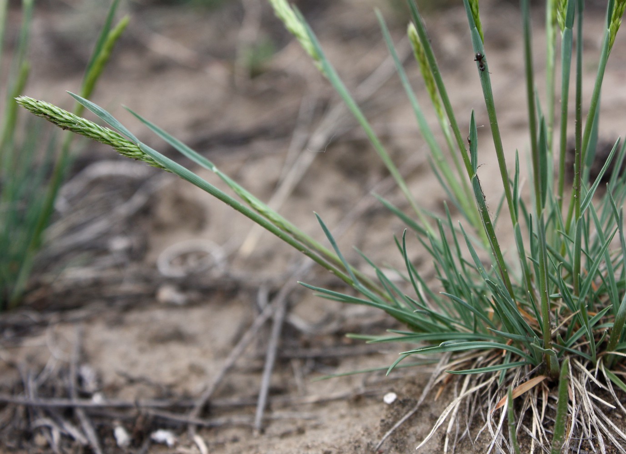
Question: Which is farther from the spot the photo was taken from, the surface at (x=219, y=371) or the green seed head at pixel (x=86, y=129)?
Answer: The surface at (x=219, y=371).

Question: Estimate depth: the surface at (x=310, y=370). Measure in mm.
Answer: Roughly 277 millimetres.

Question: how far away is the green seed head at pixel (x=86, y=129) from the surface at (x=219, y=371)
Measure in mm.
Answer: Roughly 126 millimetres.

